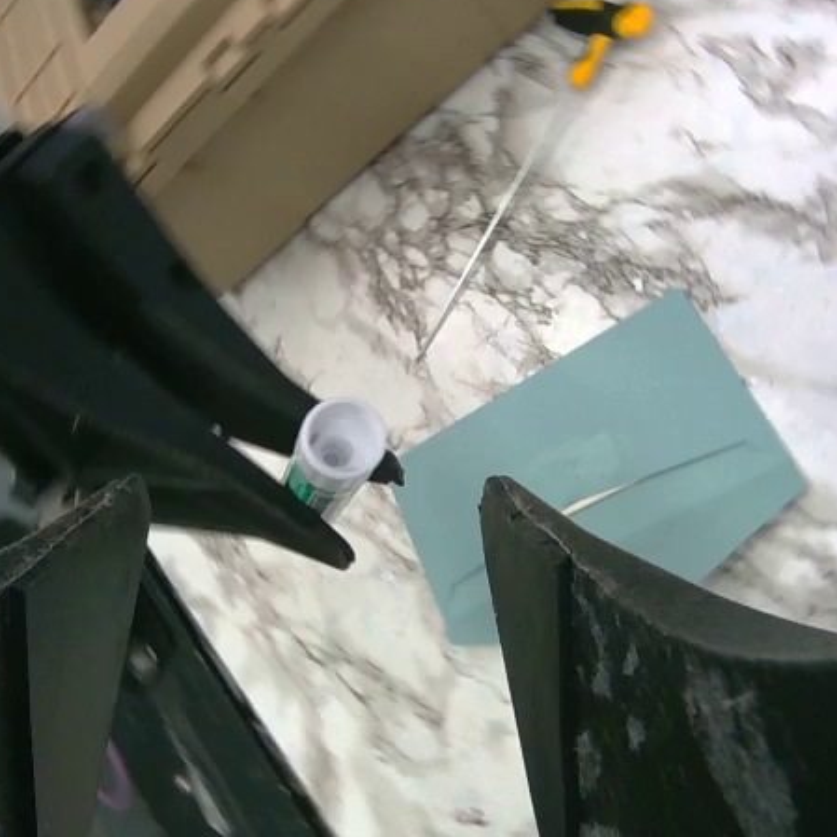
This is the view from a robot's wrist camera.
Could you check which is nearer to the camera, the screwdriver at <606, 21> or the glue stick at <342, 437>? The glue stick, by the look of it.
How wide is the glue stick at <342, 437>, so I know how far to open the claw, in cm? Somewhere near 1.8 centimetres.
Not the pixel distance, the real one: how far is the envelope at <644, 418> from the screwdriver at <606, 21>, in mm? Straight line: 247 millimetres.
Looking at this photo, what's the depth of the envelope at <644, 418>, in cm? Close to 41.6 centimetres.
